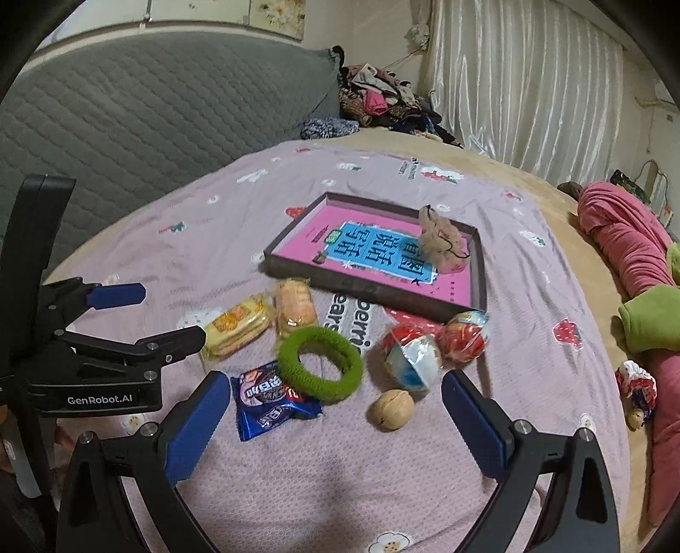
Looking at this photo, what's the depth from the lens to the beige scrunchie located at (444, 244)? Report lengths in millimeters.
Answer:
358 millimeters.
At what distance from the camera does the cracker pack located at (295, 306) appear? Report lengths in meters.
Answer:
0.277 meters.
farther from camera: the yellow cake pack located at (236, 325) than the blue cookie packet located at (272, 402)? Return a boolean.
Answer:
True
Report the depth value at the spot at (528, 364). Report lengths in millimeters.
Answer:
244 millimeters.
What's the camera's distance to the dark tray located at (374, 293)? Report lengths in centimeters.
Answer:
31.8 centimeters.
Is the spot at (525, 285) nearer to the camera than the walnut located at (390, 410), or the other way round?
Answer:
The walnut located at (390, 410).
